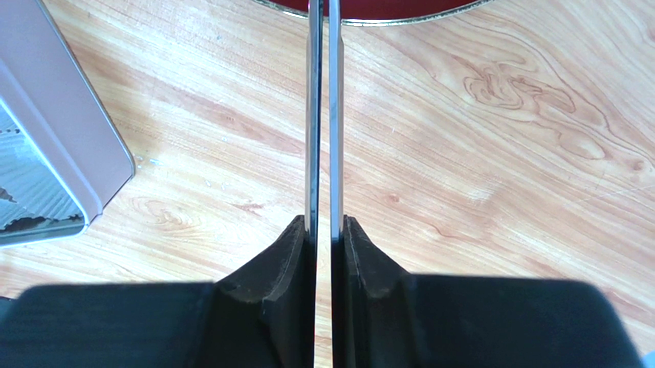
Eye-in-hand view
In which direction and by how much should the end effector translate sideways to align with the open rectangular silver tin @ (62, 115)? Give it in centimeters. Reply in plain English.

About 14.1 centimetres left, I think.

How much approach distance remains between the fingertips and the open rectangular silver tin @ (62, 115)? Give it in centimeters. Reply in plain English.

It's 5.8 centimetres.

